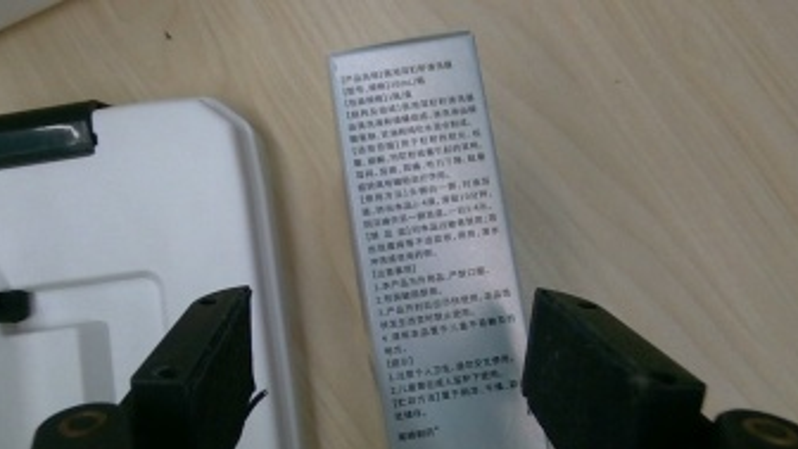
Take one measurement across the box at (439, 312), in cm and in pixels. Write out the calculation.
Actual size ~ 3.5 cm
Opposite edges: (369, 324), (519, 299)
Apparent size = sqrt((519 - 369)**2 + (324 - 299)**2) = 152 px
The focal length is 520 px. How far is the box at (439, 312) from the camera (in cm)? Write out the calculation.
Depth = focal length * actual size / apparent size = 520 * 3.5 / 152 = 12.0 cm
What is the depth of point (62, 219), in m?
0.18
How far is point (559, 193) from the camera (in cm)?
20.7
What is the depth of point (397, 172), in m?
0.12
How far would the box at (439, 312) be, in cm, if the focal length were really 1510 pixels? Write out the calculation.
Depth = focal length * actual size / apparent size = 1510 * 3.5 / 152 = 34.8 cm
